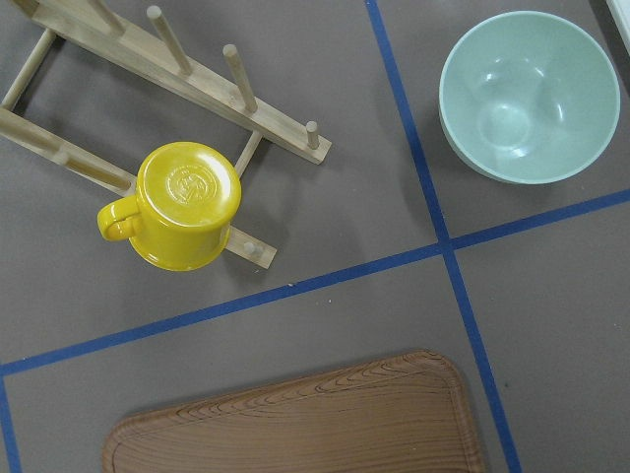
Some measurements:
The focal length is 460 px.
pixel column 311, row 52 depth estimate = 41.0 centimeters
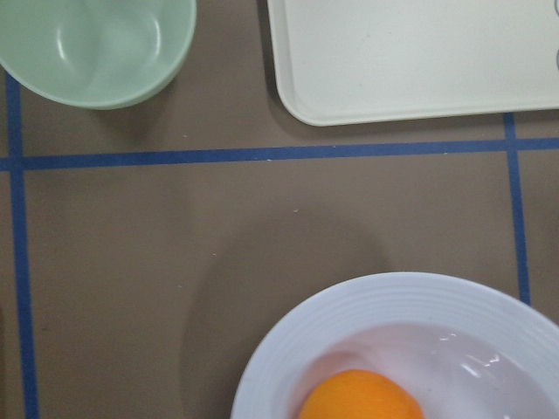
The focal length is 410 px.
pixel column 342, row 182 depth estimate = 34.0 centimeters
